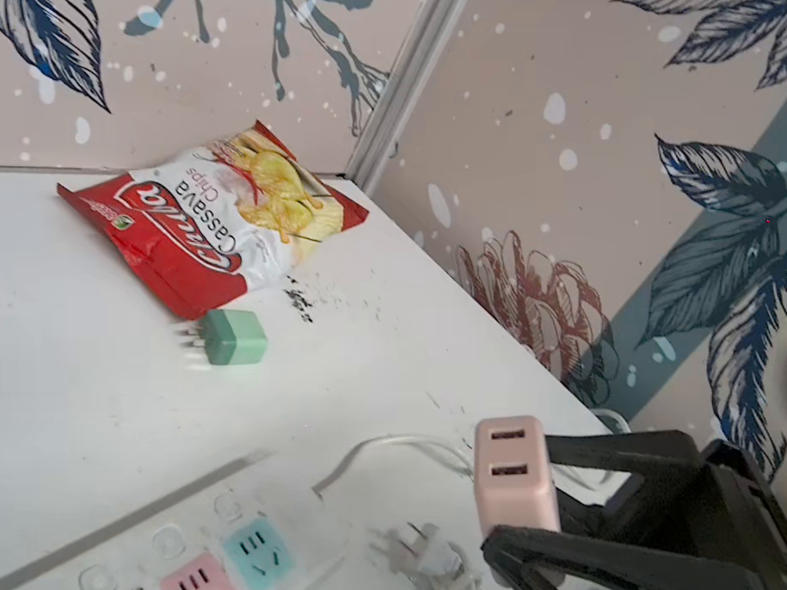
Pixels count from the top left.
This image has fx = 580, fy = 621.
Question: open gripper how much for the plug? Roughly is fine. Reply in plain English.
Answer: Just about 27mm.

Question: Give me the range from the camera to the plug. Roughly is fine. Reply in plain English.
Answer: About 205mm from the camera.

